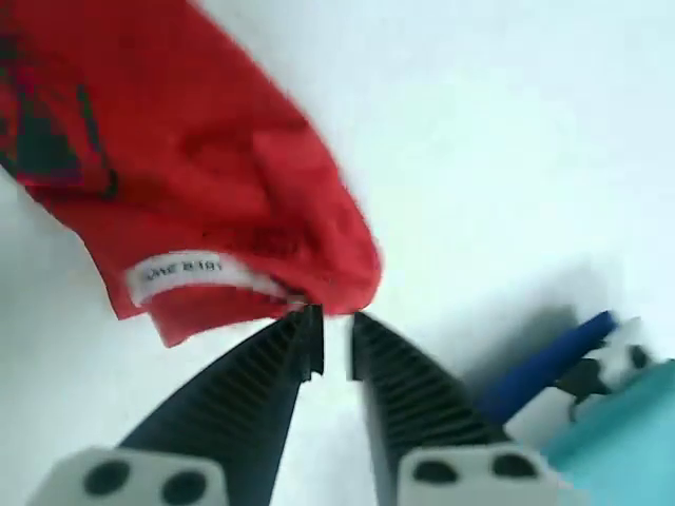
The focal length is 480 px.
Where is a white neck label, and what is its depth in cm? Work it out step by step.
Pixel: (179, 272)
Opposite edges: (124, 281), (261, 273)
Span in the image = sqrt((261 - 124)^2 + (281 - 273)^2) = 137 px
Physical span ≈ 6.2 cm
Depth = focal length * physical span / span in the image = 480 * 6.2 / 137 = 21.7 cm
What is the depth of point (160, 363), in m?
0.232
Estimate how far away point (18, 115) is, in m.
0.206
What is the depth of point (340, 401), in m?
0.248
